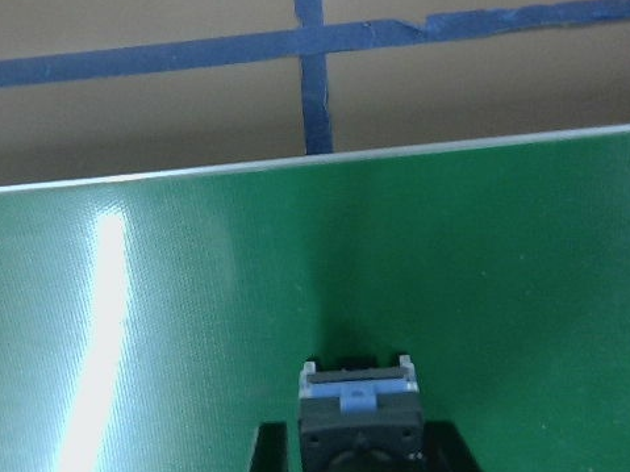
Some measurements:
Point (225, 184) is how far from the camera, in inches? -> around 6.4 in
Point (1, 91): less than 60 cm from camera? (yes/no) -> yes
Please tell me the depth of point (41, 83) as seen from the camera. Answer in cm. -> around 23.1 cm
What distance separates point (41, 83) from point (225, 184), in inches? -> around 4.4 in
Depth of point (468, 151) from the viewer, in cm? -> around 15.9 cm
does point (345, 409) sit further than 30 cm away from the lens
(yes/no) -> no
